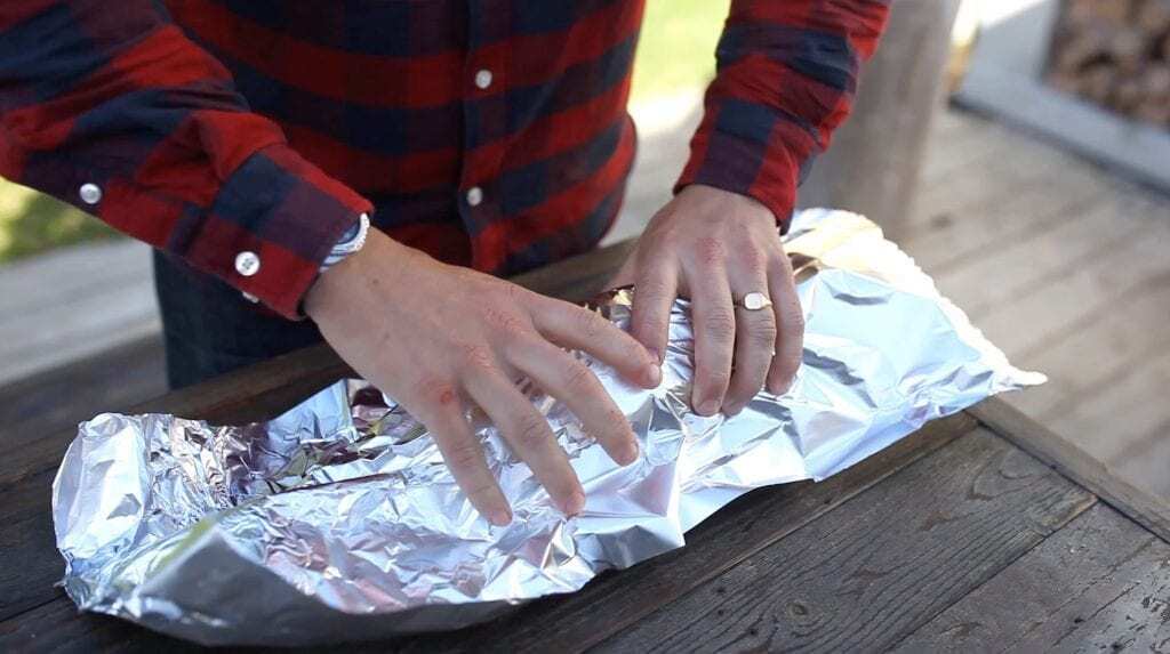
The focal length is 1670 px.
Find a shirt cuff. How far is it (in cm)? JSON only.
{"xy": [273, 228], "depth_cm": 89.6}
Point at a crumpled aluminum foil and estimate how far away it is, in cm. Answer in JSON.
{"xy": [410, 525], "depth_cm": 89.7}
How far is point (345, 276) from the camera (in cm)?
90.7
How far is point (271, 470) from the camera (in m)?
0.95
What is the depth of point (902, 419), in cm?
101.2
